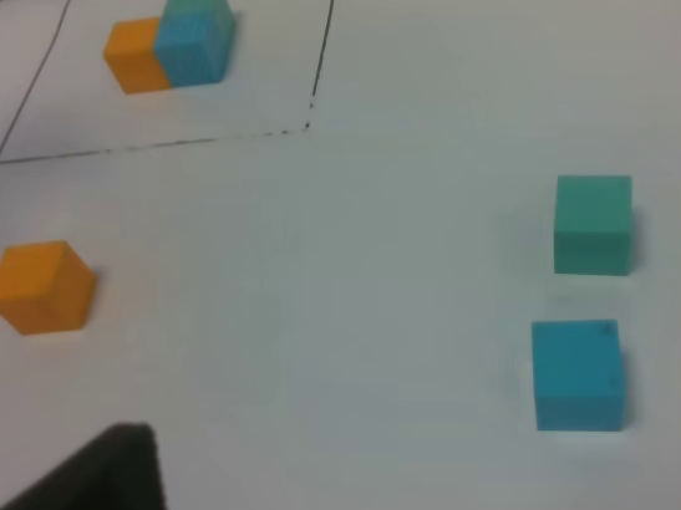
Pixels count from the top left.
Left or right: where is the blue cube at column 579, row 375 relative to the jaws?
right
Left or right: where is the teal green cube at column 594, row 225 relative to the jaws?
right
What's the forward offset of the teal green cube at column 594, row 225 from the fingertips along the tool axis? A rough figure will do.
about 27 centimeters
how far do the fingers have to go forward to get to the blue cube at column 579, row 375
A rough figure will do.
about 20 centimeters
